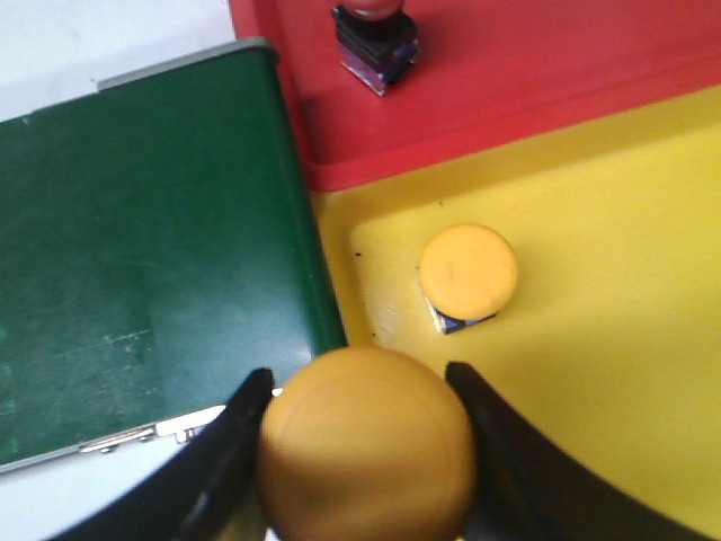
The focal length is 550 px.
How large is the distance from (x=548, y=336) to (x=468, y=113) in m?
0.12

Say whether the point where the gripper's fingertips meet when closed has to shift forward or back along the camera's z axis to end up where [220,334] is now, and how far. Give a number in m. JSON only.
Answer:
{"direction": "forward", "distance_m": 0.102}

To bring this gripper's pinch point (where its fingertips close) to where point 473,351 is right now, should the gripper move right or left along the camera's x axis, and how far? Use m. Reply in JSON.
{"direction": "right", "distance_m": 0.054}

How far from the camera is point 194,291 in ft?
0.73

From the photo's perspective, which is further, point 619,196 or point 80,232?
point 619,196

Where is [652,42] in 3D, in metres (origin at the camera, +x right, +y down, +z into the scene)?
(0.158, -0.118, 0.305)

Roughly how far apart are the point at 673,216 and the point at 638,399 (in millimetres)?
94

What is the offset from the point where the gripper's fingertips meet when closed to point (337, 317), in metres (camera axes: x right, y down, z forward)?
(-0.011, -0.008, 0.106)

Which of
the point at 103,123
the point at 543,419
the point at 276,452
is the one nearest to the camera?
the point at 276,452

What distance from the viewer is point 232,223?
228 mm

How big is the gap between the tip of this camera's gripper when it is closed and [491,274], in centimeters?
10.5

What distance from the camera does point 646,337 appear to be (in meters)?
0.27

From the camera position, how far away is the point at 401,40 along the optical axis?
0.27 metres

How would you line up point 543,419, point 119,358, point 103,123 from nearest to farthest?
point 119,358 < point 103,123 < point 543,419

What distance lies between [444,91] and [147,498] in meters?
0.27

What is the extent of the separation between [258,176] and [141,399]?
0.10 meters

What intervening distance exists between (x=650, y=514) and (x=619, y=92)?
0.26m

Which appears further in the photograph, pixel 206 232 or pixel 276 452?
pixel 206 232

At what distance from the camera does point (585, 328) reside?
10.73 inches

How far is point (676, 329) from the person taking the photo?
26.9cm

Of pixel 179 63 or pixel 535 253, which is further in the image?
pixel 535 253

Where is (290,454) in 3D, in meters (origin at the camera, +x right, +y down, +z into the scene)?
(-0.012, 0.031, 0.088)

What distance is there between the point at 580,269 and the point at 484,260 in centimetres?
9.4

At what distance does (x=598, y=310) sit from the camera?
0.27 meters

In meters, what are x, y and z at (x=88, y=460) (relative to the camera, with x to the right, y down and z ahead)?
(-0.139, 0.101, 0.281)

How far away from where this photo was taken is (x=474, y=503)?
89mm

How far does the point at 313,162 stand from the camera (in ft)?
0.97
